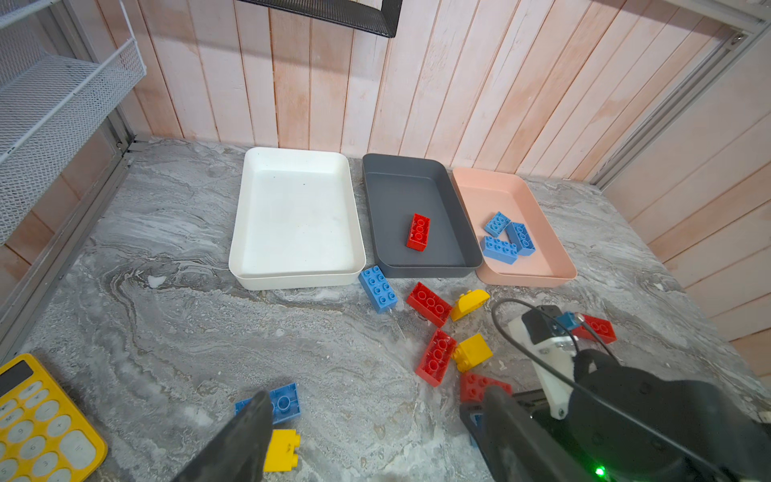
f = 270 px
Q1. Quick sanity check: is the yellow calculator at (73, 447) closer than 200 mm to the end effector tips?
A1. No

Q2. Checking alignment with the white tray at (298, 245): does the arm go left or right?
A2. left

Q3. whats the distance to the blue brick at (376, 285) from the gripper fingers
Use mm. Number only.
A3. 316

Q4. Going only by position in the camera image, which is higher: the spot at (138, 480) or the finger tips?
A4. The finger tips

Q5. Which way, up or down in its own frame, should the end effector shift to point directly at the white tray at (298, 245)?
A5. down

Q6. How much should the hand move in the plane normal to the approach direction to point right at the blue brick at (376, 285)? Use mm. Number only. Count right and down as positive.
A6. 1, 142

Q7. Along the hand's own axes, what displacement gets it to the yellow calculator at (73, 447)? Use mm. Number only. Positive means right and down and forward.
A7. -279, 176, 87

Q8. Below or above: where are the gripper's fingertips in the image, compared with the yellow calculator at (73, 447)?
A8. Above

